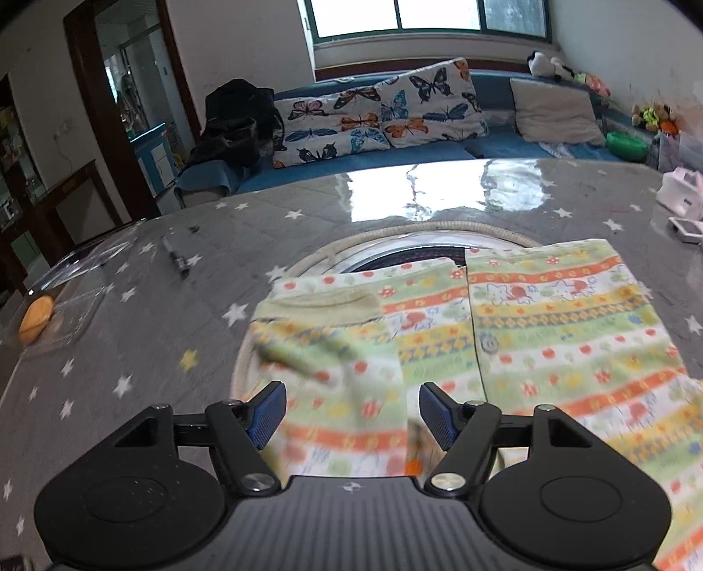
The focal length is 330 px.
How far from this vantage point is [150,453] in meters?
0.06

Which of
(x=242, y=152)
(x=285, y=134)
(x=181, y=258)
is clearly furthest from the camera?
(x=285, y=134)

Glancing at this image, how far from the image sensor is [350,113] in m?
1.53

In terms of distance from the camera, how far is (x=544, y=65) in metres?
1.40

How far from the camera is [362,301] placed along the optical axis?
0.26 metres

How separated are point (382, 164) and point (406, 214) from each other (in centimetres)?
114.1

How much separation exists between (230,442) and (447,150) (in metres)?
1.67

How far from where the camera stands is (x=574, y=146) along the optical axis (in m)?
1.36

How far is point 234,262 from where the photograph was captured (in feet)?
1.12

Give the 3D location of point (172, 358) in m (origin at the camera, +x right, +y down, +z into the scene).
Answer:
(-0.159, 0.044, 0.250)

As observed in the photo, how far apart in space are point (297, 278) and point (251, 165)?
4.401 ft

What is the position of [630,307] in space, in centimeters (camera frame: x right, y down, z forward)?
(23.5, -0.1, 19.9)

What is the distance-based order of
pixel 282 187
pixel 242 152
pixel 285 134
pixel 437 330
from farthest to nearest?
pixel 285 134
pixel 242 152
pixel 282 187
pixel 437 330

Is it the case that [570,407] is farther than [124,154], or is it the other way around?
[124,154]

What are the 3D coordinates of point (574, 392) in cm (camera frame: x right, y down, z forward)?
(14.6, 5.5, 17.3)

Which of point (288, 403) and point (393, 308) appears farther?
point (393, 308)

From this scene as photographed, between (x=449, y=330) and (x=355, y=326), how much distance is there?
71 mm

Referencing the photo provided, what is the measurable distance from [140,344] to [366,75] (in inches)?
78.56

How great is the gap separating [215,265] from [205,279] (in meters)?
0.03

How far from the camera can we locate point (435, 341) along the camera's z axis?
0.23 m

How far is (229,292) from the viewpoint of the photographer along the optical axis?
0.999 feet

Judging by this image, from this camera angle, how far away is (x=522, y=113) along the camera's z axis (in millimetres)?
1527

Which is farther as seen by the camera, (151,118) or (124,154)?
(151,118)
